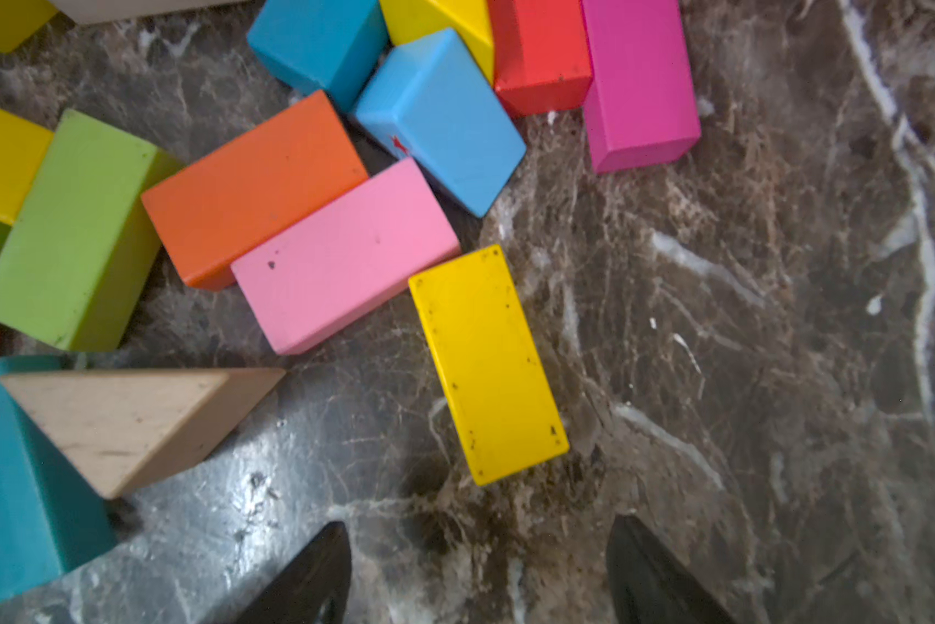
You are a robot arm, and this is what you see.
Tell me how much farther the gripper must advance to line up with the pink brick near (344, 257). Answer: It's 40 millimetres.
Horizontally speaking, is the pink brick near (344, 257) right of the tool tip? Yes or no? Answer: No.
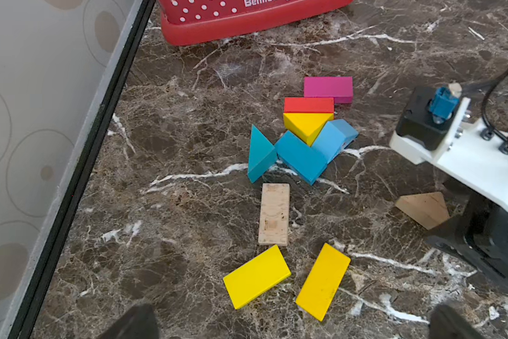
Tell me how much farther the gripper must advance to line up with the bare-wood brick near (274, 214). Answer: It's 194 millimetres.
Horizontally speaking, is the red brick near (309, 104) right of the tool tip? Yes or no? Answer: Yes.
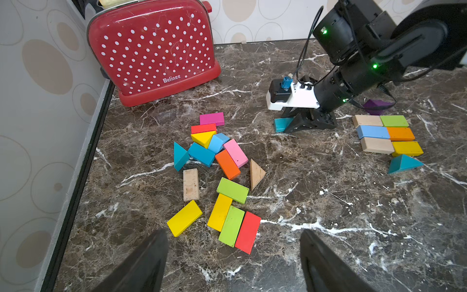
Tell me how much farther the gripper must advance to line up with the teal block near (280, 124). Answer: It's 310 millimetres.
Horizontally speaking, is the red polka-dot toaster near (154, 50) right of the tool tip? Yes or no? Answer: No.
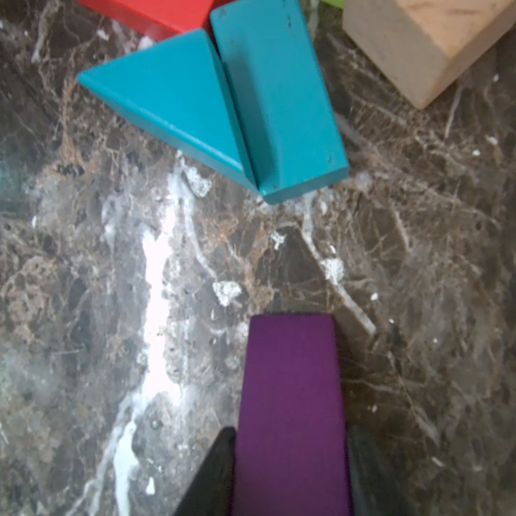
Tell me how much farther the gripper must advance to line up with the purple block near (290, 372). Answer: It's 6 millimetres.
